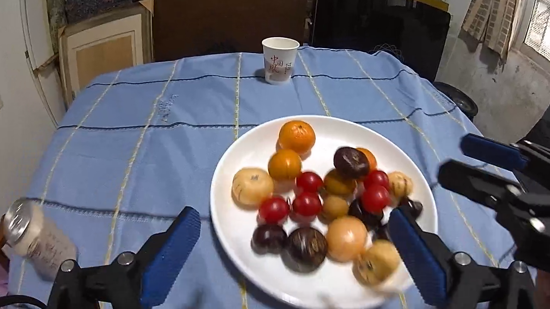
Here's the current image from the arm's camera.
Q1. After rotating the image 180 degrees, does the black screen appear to the left of the paper cup?
A1. yes

Q2. The arm sets a ruler down so it separates the black screen from the paper cup. Which side of the ruler is the paper cup on in the image, left or right?
A2. left

Q3. At a constant speed, which of the paper cup or the black screen would the camera reach later if heading straight for it?
A3. the black screen

